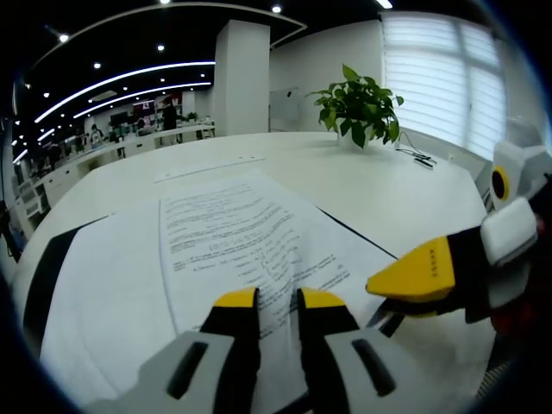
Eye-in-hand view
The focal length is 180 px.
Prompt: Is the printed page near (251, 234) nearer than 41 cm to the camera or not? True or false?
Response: True.

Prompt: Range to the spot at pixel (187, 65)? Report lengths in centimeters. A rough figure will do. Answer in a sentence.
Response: That's 348 cm.

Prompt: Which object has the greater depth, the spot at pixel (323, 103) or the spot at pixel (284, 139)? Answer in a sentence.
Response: That's the spot at pixel (284, 139).

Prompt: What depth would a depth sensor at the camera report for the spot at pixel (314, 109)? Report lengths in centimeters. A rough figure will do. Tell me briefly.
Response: About 263 cm.

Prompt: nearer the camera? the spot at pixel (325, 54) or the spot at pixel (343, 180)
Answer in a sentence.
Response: Pretty sure it's the spot at pixel (343, 180).

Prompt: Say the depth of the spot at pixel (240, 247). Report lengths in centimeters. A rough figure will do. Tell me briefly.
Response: Approximately 16 cm.

